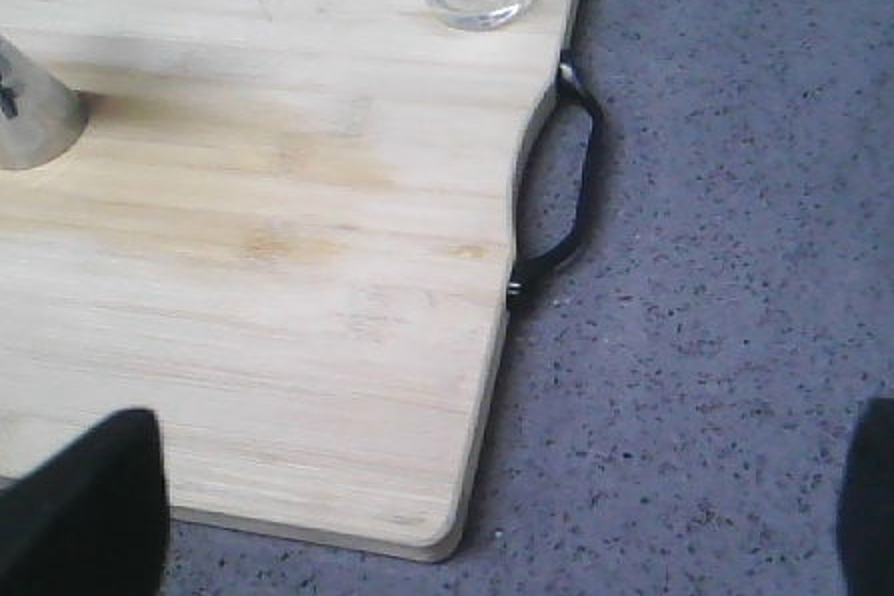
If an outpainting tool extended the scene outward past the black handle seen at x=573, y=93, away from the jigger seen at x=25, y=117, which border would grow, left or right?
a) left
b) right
b
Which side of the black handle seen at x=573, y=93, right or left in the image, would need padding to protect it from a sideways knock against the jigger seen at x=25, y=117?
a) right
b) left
b
